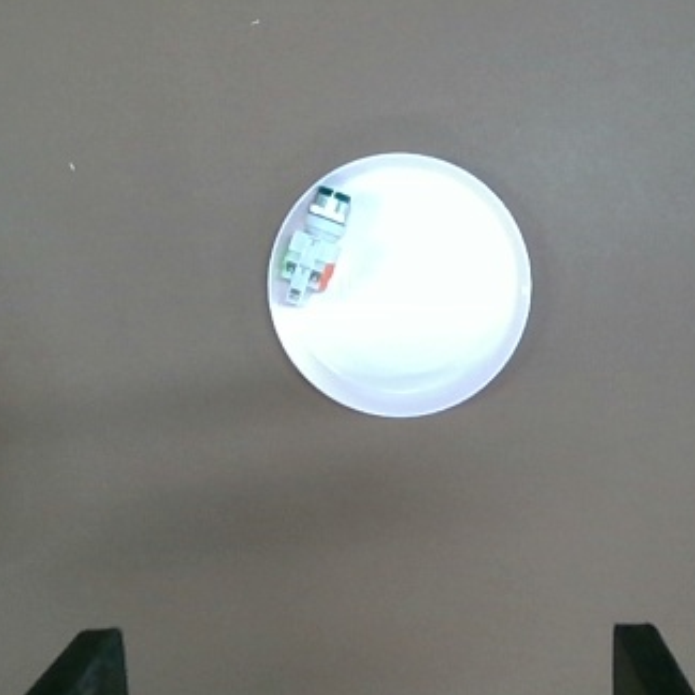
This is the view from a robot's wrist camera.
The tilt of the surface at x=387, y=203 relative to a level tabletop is 3°.
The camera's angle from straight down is 9°.
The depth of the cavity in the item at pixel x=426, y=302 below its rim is 14 mm.
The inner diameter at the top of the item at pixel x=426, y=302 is 173 mm.
